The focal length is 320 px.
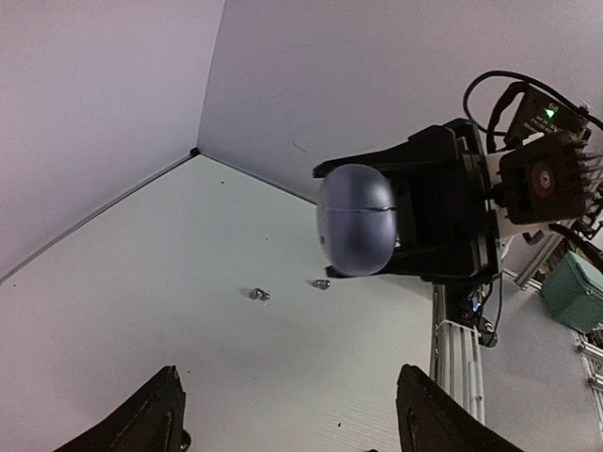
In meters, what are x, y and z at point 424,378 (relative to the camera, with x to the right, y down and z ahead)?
(0.039, 0.046, 0.081)

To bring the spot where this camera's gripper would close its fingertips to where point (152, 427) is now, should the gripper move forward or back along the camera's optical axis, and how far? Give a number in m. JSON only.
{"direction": "back", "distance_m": 0.024}

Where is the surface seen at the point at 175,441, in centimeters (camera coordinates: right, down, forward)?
(-3.8, 7.2, 8.2)

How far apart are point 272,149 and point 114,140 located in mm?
421

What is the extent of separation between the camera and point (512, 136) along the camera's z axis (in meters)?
0.190

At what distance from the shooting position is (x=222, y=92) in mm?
812

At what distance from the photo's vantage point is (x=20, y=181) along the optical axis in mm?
377

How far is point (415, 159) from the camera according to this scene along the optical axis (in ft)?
0.522

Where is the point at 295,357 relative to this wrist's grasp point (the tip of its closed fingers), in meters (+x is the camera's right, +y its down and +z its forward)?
(0.004, 0.155, 0.365)

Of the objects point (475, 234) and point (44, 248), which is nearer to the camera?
point (475, 234)

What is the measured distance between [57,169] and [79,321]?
0.876ft

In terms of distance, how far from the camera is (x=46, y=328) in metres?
0.356

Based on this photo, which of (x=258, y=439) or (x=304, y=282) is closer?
(x=258, y=439)

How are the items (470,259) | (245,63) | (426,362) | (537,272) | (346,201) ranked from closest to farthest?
(346,201) < (470,259) < (426,362) < (245,63) < (537,272)

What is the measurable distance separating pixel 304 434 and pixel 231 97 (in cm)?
78.7

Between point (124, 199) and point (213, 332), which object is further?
point (124, 199)

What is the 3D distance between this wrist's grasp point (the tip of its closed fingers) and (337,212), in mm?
72

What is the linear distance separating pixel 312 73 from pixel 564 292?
0.930 m

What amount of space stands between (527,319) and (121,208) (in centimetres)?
102.9

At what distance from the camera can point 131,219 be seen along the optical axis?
597 mm

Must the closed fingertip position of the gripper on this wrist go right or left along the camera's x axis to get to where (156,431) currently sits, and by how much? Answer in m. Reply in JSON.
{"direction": "left", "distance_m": 0.040}

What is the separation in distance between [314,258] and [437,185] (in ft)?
1.619

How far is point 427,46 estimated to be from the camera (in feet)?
1.973

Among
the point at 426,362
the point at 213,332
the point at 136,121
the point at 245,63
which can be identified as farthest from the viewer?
the point at 245,63

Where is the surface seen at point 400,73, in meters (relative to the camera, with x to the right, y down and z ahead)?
(0.248, -0.339, 0.654)

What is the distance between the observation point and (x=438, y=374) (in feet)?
1.596

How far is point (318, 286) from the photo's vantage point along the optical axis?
59.7cm
